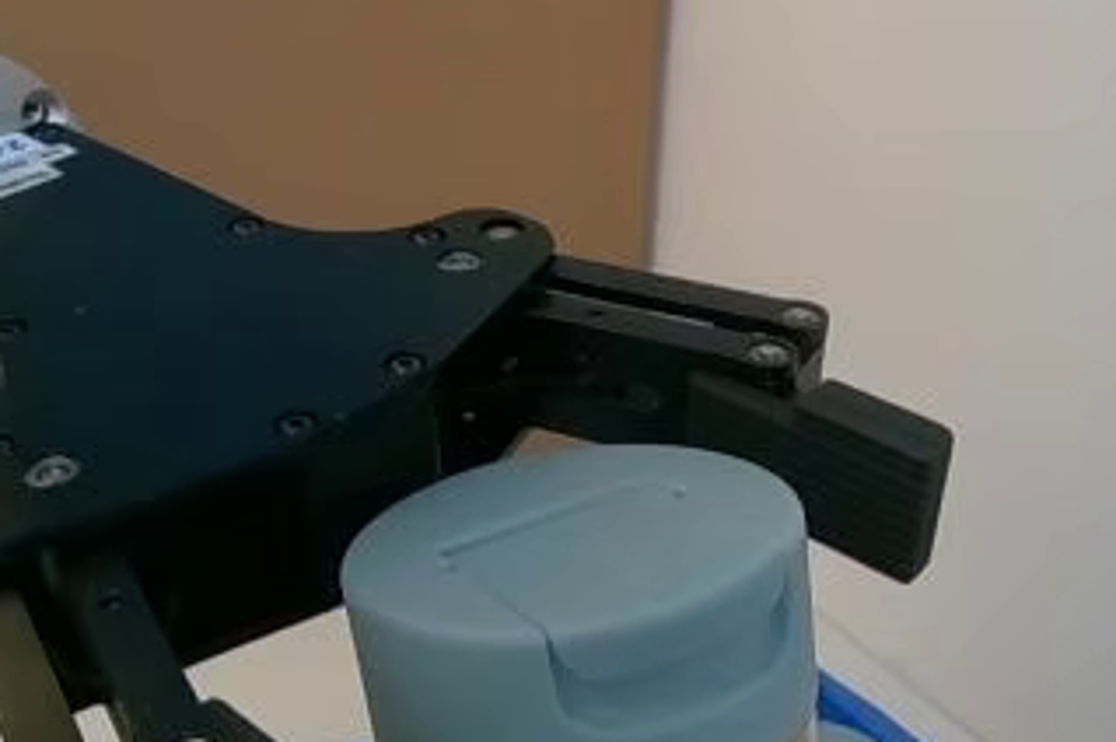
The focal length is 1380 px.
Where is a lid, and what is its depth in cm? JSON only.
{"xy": [582, 624], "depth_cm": 12.0}
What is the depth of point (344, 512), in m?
0.154
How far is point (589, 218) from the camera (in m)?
0.913
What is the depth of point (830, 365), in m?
0.772
